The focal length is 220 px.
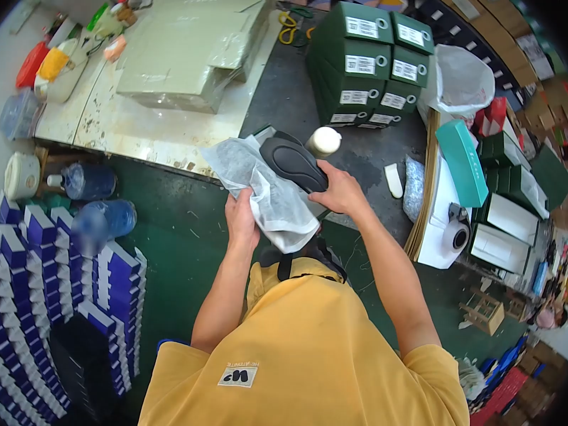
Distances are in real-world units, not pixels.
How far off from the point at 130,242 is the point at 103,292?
1.586 ft

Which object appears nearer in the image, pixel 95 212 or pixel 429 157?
pixel 429 157

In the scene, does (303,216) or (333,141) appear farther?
(333,141)

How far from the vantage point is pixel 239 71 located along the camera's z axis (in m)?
0.543

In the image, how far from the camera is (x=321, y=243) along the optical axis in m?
0.726

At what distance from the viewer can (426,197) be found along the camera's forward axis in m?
0.613

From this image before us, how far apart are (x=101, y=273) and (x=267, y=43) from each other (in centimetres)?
178.1

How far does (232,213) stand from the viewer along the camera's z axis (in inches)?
15.80

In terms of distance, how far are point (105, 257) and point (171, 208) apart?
25.30 inches

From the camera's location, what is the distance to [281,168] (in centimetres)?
48.9

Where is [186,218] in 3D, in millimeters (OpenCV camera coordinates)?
(-671, 37, 1397)

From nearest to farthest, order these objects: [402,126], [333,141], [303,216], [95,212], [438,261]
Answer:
[303,216] < [333,141] < [438,261] < [402,126] < [95,212]

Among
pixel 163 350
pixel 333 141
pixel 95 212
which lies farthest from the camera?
pixel 95 212

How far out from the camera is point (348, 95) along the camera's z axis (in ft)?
1.523

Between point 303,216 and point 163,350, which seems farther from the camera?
point 303,216

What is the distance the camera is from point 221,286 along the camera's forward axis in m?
0.376

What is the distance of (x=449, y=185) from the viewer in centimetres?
57.0

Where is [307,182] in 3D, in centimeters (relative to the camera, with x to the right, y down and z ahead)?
(5.4, -6.9, 48.7)

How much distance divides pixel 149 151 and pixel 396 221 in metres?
0.927

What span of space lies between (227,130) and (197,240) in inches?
38.13

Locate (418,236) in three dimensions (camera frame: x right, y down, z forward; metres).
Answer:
(0.436, 0.069, 0.603)

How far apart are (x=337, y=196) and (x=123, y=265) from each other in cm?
145.0

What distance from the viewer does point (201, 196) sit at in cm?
137.5
